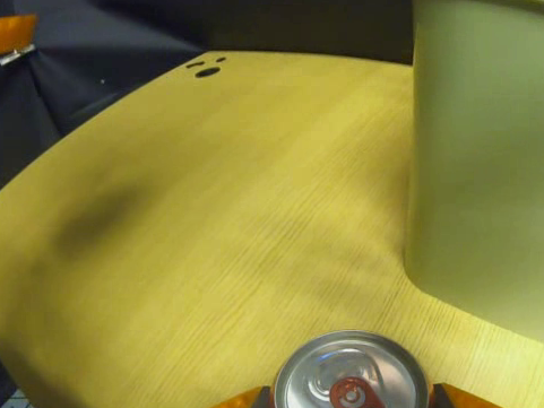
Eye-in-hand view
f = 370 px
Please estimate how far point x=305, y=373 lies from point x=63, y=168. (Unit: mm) 568mm.
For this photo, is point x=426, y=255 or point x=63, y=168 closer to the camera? Point x=426, y=255.
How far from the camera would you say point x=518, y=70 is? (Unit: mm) 102mm.
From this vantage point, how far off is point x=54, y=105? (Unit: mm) 847mm.
